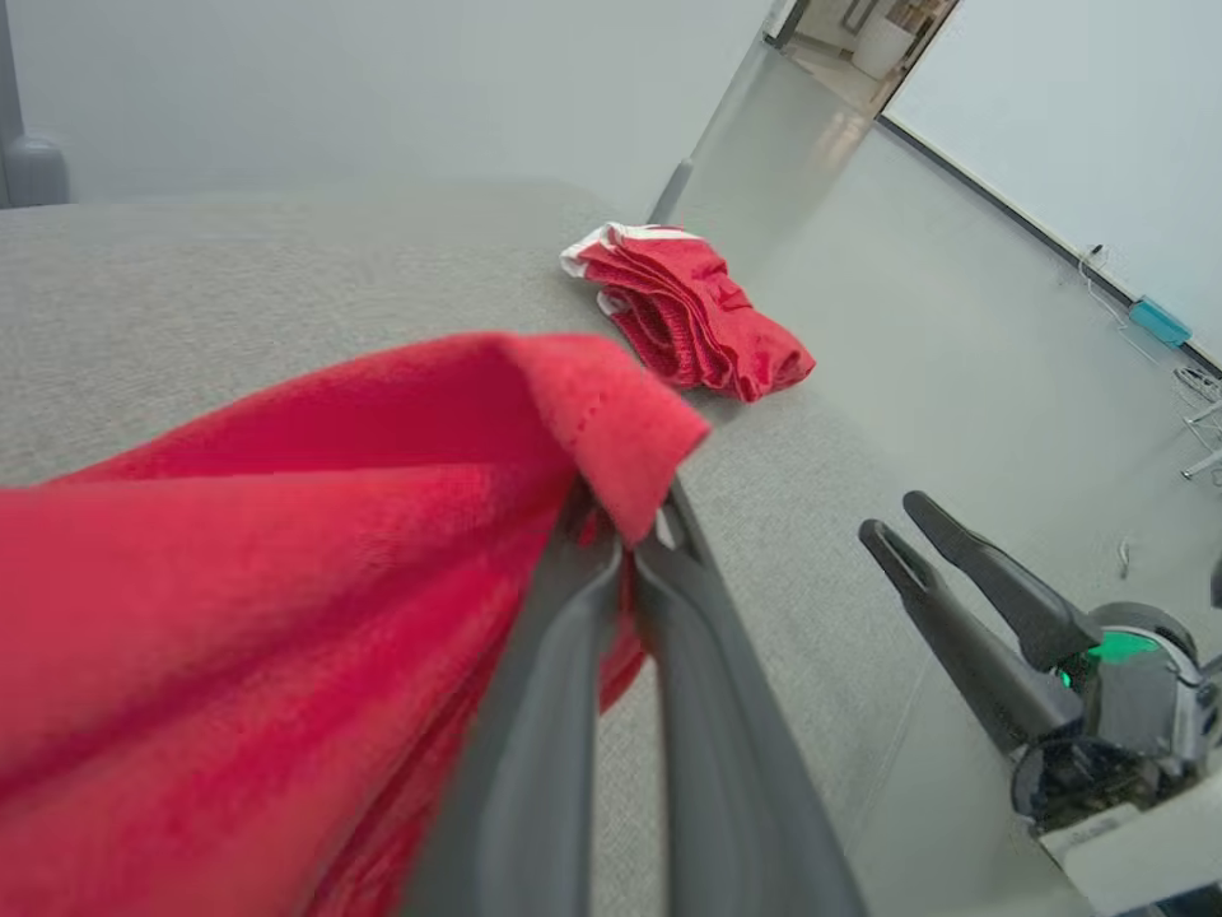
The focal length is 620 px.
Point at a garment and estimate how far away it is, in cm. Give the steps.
Location: (709, 341)
Opposite edges: (603, 225), (761, 395)
Apparent size = sqrt((761 - 603)**2 + (395 - 225)**2) = 232 px
Real size ~ 15.2 cm
Depth = focal length * real size / apparent size = 620 * 15.2 / 232 = 40.6 cm
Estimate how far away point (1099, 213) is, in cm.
289.8
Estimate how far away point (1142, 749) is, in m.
0.160
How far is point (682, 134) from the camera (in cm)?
109.6
